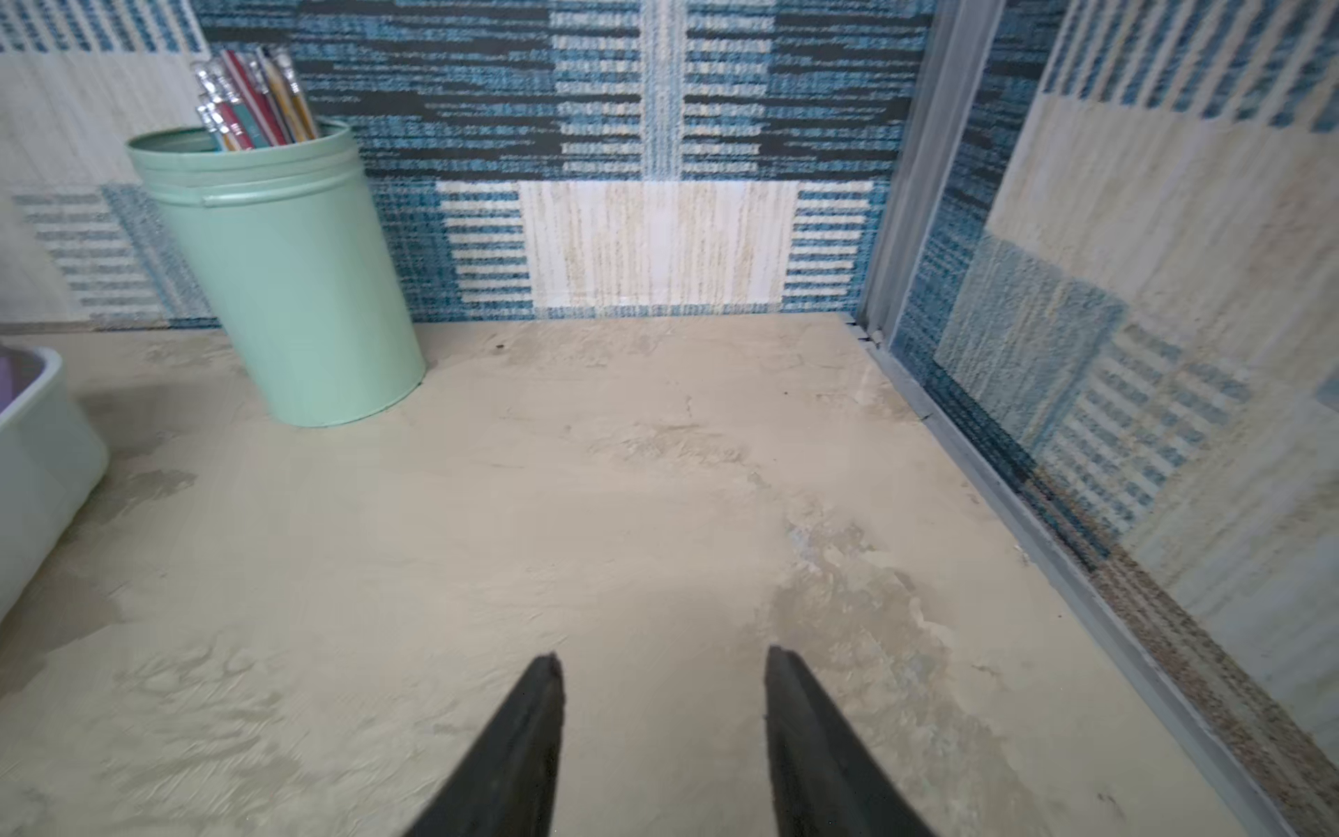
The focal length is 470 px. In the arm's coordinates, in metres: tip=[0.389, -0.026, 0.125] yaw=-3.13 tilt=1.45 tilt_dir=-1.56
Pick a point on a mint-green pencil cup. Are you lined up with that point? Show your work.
Mint-green pencil cup: pixel (290, 290)
Spot straight below the gripper: below the picture
Gap right in the picture ≈ -0.226 m
Gap up in the picture ≈ 0.222 m
Picture right, in the arm's axes = (cos(yaw), sin(yaw)) = (cos(-3.13), sin(-3.13)) = (-1.000, -0.012)
Picture up, in the arm's axes = (-sin(yaw), cos(yaw)) = (0.012, -1.000)
Move = gap right · picture right + gap up · picture up = -0.226 · (-1.000, -0.012) + 0.222 · (0.012, -1.000) = (0.229, -0.219) m
New position = tip + move = (0.389, -0.026) + (0.229, -0.219) = (0.618, -0.245) m
Length of the move = √(0.229² + (-0.219)²) = 0.317 m
Lined up (within 0.02 m)? 0.317 ≥ 0.02, so no
